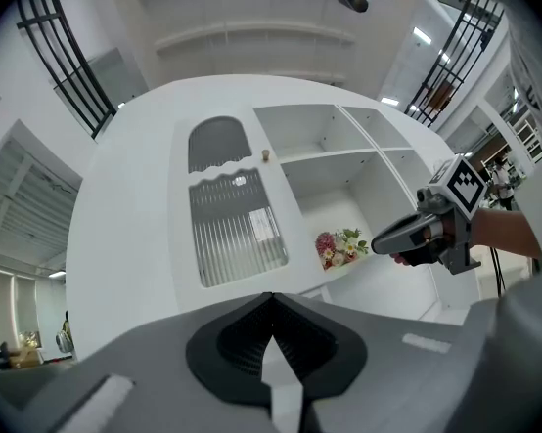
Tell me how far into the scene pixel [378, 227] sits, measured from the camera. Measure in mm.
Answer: That's 537 mm.
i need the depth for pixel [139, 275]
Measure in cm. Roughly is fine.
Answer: The depth is 46 cm.
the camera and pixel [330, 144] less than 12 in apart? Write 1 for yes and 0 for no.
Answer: 0
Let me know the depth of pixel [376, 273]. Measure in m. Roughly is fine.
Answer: Close to 0.51 m.
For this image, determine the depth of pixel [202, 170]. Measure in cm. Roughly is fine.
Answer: Roughly 37 cm.
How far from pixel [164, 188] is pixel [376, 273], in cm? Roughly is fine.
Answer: Best guess: 101 cm.
